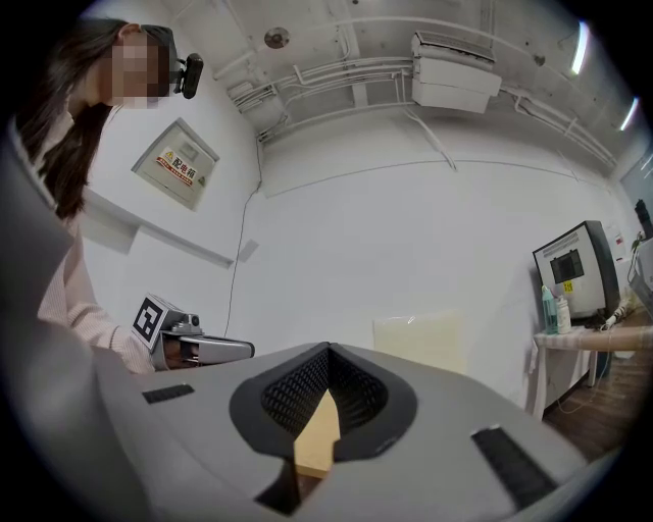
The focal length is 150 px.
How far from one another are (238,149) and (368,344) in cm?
178.6

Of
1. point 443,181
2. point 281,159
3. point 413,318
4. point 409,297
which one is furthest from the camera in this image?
point 281,159

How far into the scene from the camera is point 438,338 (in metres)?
0.299

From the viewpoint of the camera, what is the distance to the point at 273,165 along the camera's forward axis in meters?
1.344

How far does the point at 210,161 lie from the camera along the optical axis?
0.822 metres

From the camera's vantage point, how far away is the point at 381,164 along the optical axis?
1040 millimetres

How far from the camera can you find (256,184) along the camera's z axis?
4.215 feet

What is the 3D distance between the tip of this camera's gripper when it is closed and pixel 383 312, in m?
0.768

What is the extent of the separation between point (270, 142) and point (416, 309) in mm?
2081

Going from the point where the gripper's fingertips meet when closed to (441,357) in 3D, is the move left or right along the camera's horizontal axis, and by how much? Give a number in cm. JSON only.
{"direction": "right", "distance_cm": 27.8}

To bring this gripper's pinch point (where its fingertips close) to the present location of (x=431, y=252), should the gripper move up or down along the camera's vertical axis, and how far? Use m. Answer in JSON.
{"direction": "up", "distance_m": 0.118}

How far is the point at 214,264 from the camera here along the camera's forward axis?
87.5cm

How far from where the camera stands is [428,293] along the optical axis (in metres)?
0.743

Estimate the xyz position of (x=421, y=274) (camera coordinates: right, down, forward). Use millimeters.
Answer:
(519, 62, 777)

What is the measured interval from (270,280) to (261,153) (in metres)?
1.402

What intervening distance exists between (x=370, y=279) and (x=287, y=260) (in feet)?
1.799

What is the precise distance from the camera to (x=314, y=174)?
116.5 centimetres

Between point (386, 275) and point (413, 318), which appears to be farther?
point (386, 275)

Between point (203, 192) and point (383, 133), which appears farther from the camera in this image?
point (383, 133)

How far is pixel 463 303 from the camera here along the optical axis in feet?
2.194

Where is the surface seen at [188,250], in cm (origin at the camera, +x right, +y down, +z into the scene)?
(-79.0, -7.5, 69.3)

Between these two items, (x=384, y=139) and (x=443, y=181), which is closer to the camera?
(x=443, y=181)

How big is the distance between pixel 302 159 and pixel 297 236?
0.811m

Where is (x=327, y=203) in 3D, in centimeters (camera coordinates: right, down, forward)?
(-0.8, -42.9, 105.3)

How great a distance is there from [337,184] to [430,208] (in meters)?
0.676

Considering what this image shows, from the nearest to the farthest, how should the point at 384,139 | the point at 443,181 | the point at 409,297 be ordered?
1. the point at 409,297
2. the point at 443,181
3. the point at 384,139

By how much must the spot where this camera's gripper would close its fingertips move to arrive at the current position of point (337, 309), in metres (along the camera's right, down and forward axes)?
(0.058, 0.205, 0.737)
